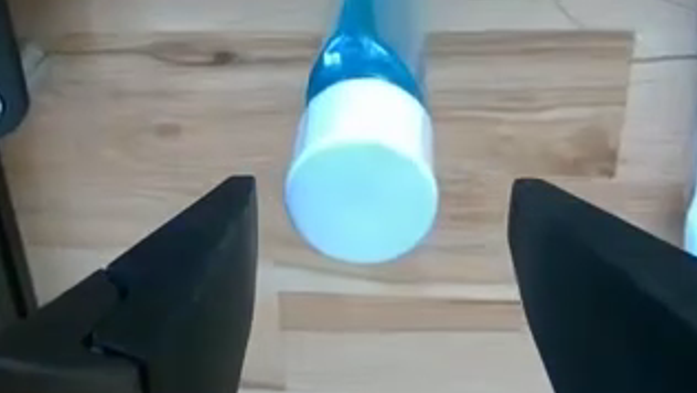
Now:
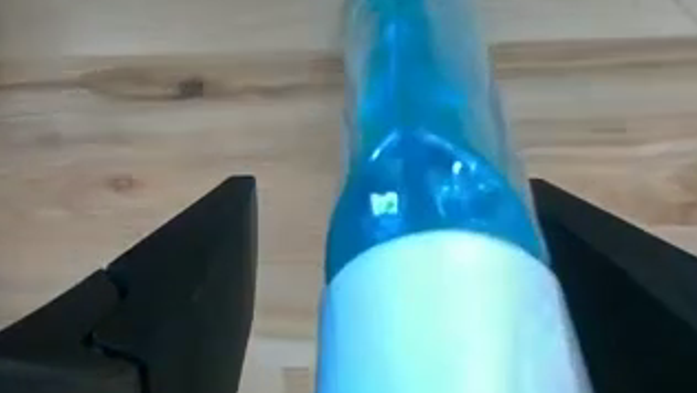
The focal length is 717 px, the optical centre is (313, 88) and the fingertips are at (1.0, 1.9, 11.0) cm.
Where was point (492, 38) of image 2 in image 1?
[430, 28]
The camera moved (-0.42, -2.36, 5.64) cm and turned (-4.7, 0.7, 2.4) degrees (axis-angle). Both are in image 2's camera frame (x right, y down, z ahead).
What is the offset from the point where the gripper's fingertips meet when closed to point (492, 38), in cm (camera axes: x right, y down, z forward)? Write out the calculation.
Match in image 1: (430, 28)
Lens distortion: small
With the camera's turn undone = (430, 28) rotated by (4.7, -0.7, -2.4) degrees = (418, -36)
Shift in x = 418 − 492 = -74 px
Pixels from centre = 418 − 313 = 105 px
Depth = (focal length × move right − pixels from centre × move ahead) / shift = (717 × (-0.42) − 105 × 5.64) / (-74) = (-301.14 − 592.2) / (-74) = -893.34 / (-74) = 12.1 cm
Right of the camera = (x − centre x) × depth / focal length = (492 − 313) × 12.1 / 717 = 3.0 cm
Down from the camera = (y − centre y) × depth / focal length = (38 − 88) × 12.1 / 717 = -0.8 cm
From the fingertips = (right, down, depth) − fingertips = (3.0, -0.8, 12.1) − (1.0, 1.9, 11.0) = (2.0, -2.7, 1.1) cm
Between the fingers? no
